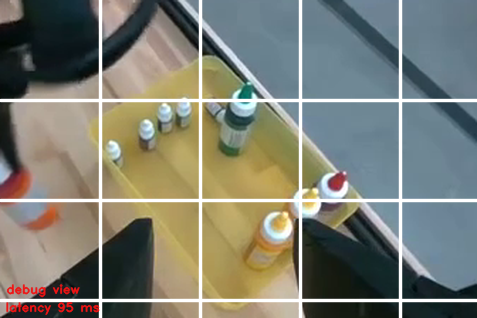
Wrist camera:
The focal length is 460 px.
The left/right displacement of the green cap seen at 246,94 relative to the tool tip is 0.050 m to the right.
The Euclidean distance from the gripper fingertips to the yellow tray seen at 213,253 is 0.414 m.
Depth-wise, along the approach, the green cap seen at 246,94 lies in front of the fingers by 0.390 m.
